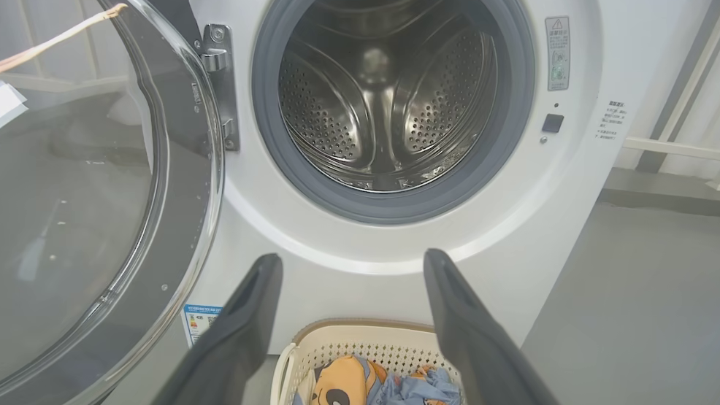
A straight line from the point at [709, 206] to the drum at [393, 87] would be 149.2 cm long.
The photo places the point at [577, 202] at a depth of 48.5 cm.
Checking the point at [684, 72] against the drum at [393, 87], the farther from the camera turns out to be the point at [684, 72].
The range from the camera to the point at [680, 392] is 64.7 cm.
